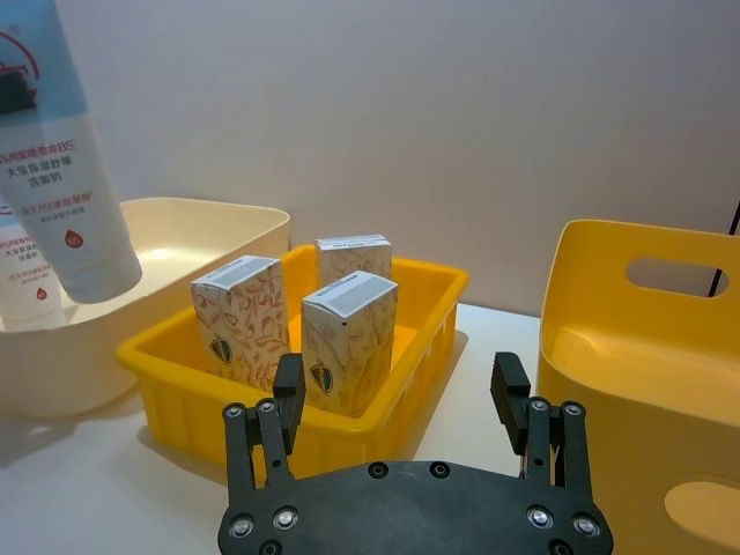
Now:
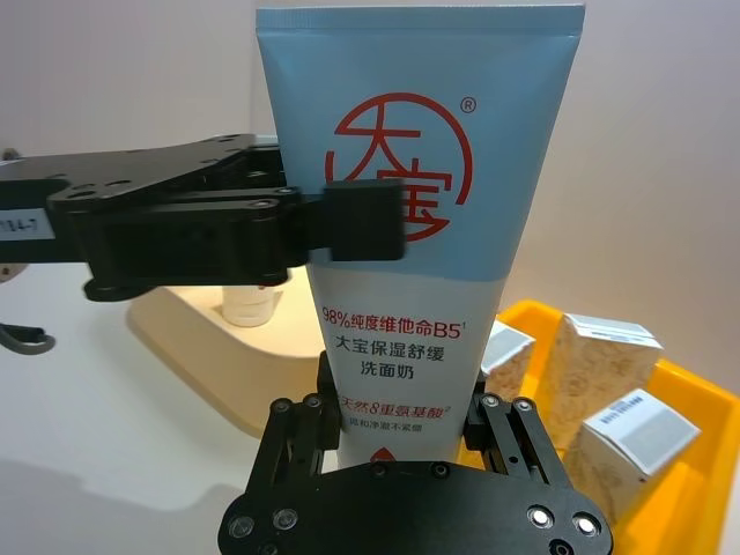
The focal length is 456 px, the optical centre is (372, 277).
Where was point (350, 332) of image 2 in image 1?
moved
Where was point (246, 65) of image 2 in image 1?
out of view
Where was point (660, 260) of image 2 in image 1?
[402, 187]
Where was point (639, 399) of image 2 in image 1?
[355, 276]
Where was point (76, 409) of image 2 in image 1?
out of view
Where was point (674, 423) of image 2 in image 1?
[378, 284]
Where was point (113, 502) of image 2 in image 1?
out of view
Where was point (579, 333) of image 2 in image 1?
[323, 248]
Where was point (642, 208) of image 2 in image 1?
[376, 148]
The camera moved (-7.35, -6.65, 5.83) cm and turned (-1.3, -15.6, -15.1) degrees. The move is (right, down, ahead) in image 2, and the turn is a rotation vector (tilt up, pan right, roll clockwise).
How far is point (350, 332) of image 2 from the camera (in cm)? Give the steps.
Match in image 1: it moved, so can't triangulate
Depth by eye ≈ 13.5 cm
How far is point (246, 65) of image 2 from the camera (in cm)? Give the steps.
Match in image 1: out of view, so can't triangulate
Depth by eye ≈ 74.6 cm
